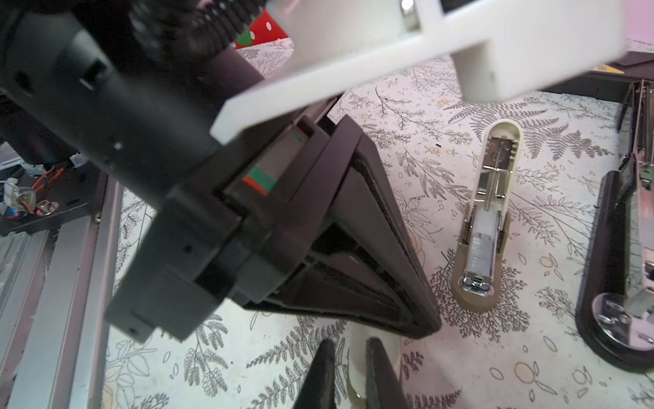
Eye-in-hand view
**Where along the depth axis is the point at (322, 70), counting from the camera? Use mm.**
65 mm

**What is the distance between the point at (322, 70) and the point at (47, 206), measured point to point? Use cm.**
31.2 cm

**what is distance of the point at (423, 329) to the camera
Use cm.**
12.6 cm

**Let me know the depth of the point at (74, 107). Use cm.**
8.3 cm

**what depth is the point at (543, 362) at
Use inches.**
5.9 in

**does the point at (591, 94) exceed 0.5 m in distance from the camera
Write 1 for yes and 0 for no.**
0

